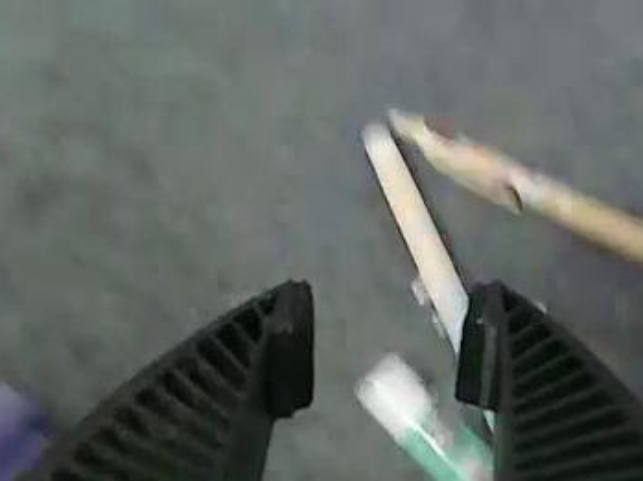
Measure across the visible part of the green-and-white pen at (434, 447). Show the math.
Physical size ≈ 1.7 cm
Edge pixels: (418, 464), (455, 428)
Apparent size = √((455 - 418)² + (464 - 428)²) = 52 px
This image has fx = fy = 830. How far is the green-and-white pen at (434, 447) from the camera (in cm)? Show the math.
Distance from the camera = focal length · physical size / apparent size = 830 · 1.7 / 52 = 27.1 cm
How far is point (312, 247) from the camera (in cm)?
29.9
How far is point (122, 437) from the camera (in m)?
0.09
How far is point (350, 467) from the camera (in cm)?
26.8
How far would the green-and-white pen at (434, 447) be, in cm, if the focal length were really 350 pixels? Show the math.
Distance from the camera = focal length · physical size / apparent size = 350 · 1.7 / 52 = 11.4 cm
